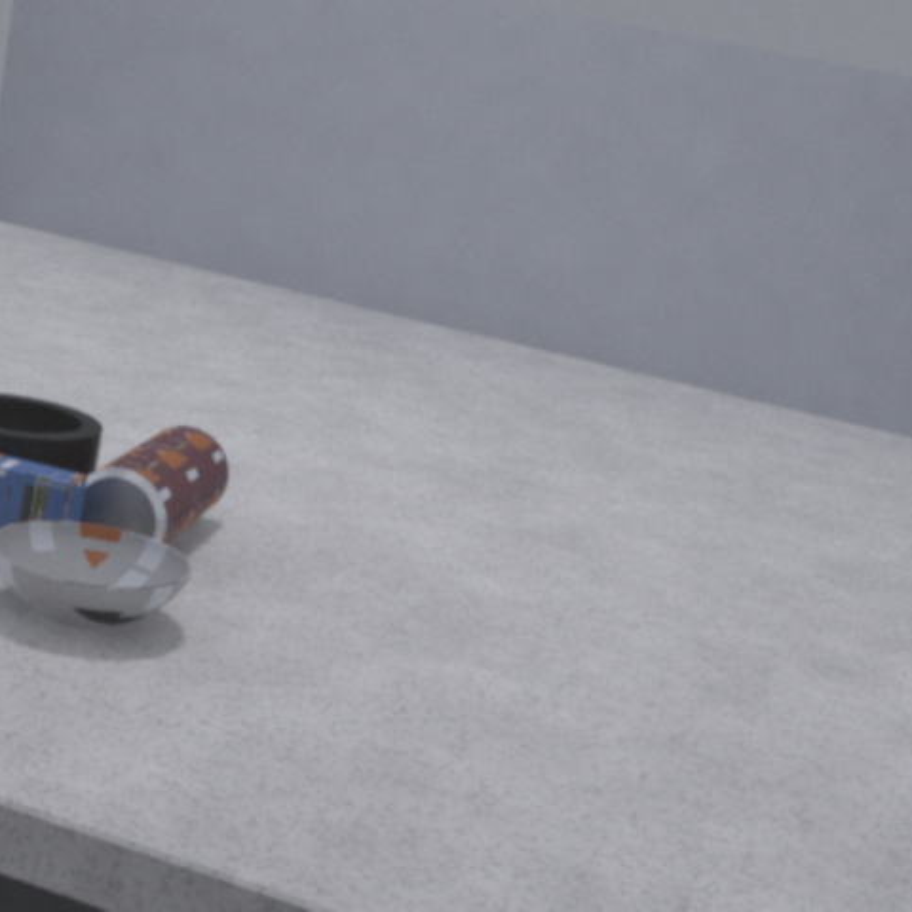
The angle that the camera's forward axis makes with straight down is 78°.
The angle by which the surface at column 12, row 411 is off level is 90°.
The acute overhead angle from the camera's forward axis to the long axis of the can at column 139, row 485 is 6°.
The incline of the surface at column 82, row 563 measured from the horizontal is 44°.
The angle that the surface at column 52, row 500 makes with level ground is 90°.
